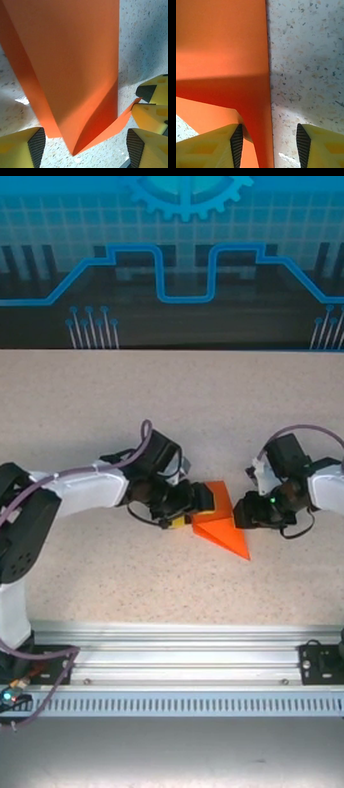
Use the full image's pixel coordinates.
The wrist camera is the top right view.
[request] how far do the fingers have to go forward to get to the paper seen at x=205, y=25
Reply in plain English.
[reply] The approach depth from the fingertips to the paper seen at x=205, y=25 is about 1.8 in.
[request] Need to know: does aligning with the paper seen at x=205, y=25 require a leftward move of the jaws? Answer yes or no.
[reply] Yes
